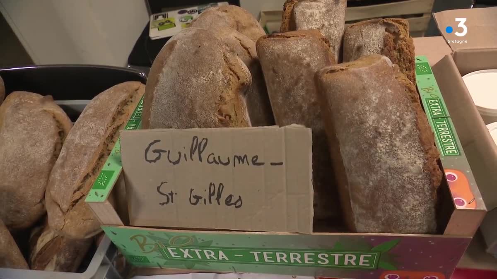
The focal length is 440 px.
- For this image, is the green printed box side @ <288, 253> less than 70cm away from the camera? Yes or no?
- yes
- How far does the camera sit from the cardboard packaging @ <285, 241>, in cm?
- That's 44.1cm.
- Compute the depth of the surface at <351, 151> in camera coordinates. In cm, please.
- 42.3cm from the camera.
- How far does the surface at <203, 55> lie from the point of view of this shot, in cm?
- 47.0cm.
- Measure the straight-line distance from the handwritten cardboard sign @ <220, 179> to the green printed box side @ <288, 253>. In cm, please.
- Around 10.6cm.
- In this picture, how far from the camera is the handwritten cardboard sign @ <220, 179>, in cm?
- 43.6cm, roughly.
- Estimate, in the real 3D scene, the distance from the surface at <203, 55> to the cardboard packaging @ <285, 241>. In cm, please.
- ~21.1cm
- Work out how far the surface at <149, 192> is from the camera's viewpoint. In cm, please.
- 45.7cm or so.
